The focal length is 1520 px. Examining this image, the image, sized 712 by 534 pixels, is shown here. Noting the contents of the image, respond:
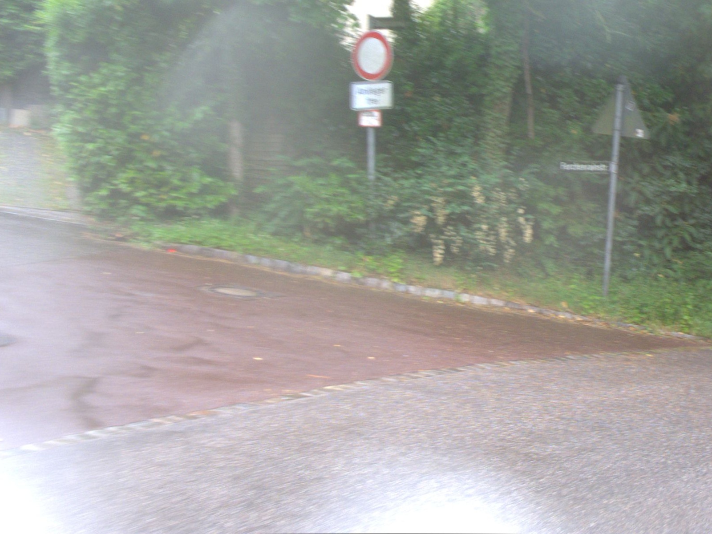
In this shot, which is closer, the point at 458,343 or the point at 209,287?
the point at 458,343

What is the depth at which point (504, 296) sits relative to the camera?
18.1m

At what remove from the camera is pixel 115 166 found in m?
19.4

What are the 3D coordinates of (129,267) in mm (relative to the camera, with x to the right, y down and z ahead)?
(-2497, 3, 16849)

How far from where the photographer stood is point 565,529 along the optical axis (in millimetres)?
7689

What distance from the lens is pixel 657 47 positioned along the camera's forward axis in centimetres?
1903

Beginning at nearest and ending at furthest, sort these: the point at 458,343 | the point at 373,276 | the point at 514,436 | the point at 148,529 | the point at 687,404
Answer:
the point at 148,529 → the point at 514,436 → the point at 687,404 → the point at 458,343 → the point at 373,276

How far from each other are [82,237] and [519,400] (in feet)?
26.5

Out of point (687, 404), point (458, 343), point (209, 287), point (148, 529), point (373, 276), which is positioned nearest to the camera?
point (148, 529)

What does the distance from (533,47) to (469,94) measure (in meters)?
0.98

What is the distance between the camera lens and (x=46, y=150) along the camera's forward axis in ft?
78.1

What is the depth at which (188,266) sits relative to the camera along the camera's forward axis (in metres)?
17.2

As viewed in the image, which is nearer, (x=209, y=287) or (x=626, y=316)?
(x=209, y=287)

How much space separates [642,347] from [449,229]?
9.26 feet

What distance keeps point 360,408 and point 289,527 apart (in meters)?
3.76

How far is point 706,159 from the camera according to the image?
782 inches

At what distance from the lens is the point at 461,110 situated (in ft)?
62.0

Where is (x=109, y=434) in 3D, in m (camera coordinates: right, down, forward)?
(-1.54, 1.04, 9.56)

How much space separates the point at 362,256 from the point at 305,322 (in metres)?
3.44

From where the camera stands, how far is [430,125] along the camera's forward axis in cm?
1896

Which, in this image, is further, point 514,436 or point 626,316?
point 626,316

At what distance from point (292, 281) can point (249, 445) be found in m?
7.91

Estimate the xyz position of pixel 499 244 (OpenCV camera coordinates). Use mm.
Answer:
(1720, -263, 18200)
